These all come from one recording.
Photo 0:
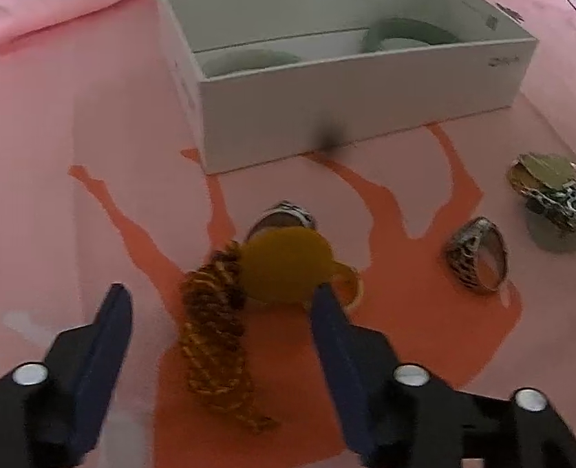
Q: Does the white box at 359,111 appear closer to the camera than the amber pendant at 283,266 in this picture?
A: no
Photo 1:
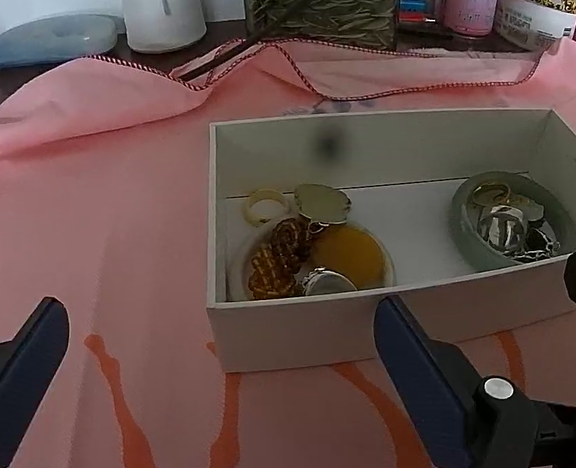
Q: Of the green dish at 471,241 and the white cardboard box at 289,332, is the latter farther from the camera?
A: no
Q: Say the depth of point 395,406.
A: 144 mm
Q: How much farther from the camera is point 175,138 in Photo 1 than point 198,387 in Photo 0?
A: 125 mm
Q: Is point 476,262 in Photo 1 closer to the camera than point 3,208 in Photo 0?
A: no
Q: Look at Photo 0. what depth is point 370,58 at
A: 151 mm
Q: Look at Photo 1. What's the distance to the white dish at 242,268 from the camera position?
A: 168 mm
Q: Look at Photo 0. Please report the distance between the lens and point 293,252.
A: 128 mm
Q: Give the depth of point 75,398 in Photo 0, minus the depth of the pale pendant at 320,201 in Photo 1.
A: -123 mm
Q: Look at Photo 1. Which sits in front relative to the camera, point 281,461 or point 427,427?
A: point 427,427
